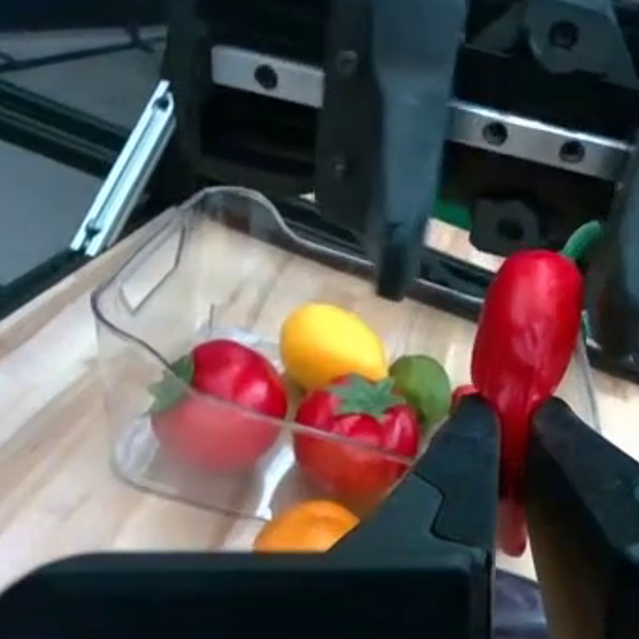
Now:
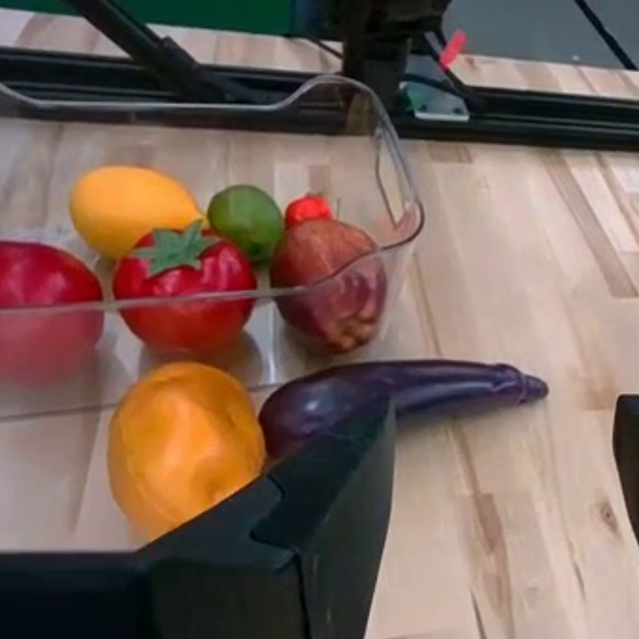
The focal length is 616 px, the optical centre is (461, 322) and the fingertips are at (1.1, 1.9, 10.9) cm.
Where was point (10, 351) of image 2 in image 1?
[194, 436]
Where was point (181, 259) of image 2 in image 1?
[368, 408]
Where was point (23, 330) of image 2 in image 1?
[214, 422]
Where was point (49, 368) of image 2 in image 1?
[217, 463]
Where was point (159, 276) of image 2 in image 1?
[343, 416]
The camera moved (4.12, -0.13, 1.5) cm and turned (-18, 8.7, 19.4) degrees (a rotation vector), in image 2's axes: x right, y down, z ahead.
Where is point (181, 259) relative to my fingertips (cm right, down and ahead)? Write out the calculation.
Match in image 1: (368, 408)
Lens distortion: small
Without the rotation = (368, 408) rotated by (18, -8.7, -19.4) degrees = (273, 259)
Disparity in x = 273 - 181 = 92 px
Pixels from centre = 273 - 461 = -188 px
Depth = (focal length × move right - pixels from centre × move ahead) / disparity = (616 × 4.12 - (-188) × 1.5) / 92 = (2537.92 - (-282)) / 92 = 2819.92 / 92 = 30.7 cm
Right of the camera = (x - centre x) × depth / focal length = (181 - 461) × 30.7 / 616 = -14.0 cm
Down from the camera = (y - centre y) × depth / focal length = (259 - 322) × 30.7 / 616 = -3.1 cm
Offset = (right, down, depth) - fingertips = (-14.0, -3.1, 30.7) - (1.1, 1.9, 10.9) = (-15.1, -5.0, 19.8) cm
Would closing now pinch that exact spot? no
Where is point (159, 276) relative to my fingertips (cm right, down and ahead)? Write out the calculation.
Match in image 1: (343, 416)
Lens distortion: small
Without the rotation = (343, 416) rotated by (18, -8.7, -19.4) degrees = (252, 276)
Disparity in x = 252 - 159 = 93 px
Pixels from centre = 252 - 461 = -209 px
Depth = (focal length × move right - pixels from centre × move ahead) / disparity = (616 × 4.12 - (-209) × 1.5) / 93 = (2537.92 - (-313.5)) / 93 = 2851.42 / 93 = 30.7 cm
Right of the camera = (x - centre x) × depth / focal length = (159 - 461) × 30.7 / 616 = -15.1 cm
Down from the camera = (y - centre y) × depth / focal length = (276 - 322) × 30.7 / 616 = -2.3 cm
Offset = (right, down, depth) - fingertips = (-15.1, -2.3, 30.7) - (1.1, 1.9, 10.9) = (-16.2, -4.2, 19.8) cm
Would closing now pinch that exact spot? no
